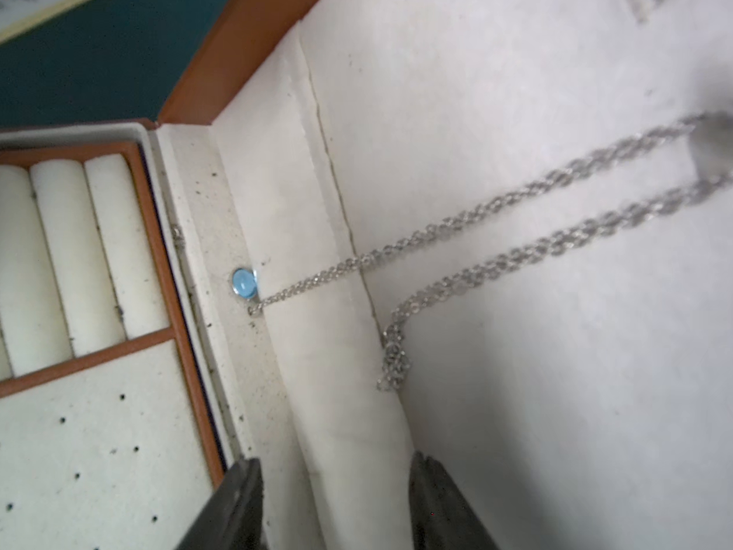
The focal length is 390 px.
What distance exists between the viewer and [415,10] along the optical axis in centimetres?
9.0

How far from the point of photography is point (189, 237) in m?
0.132

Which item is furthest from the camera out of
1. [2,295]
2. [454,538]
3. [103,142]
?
[103,142]

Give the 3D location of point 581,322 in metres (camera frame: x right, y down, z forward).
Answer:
(0.040, 0.008, 0.079)

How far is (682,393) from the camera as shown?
71 mm

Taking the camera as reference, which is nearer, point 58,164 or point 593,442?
point 593,442

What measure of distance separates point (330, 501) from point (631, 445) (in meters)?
0.095

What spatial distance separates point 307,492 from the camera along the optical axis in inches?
5.56

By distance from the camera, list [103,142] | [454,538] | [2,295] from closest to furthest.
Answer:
[454,538]
[2,295]
[103,142]

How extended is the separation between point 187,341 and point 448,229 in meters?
0.091

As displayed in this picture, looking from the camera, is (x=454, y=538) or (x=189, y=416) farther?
(x=189, y=416)

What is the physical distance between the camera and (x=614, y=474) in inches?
3.15

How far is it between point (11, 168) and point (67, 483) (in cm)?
8.6

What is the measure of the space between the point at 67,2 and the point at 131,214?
2.38 inches

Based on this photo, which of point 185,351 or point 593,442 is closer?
point 593,442

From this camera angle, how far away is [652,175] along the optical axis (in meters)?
0.068

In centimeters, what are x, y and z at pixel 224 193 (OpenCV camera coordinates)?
(-5.4, -2.9, 14.3)

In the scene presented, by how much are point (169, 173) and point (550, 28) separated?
11.9cm

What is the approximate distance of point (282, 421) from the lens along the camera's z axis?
0.139 m

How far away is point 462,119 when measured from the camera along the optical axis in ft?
0.289

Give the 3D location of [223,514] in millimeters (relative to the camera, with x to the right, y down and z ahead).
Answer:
(-30, 46, 80)

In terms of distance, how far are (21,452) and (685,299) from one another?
150 millimetres

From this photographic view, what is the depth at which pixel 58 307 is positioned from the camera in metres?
0.108
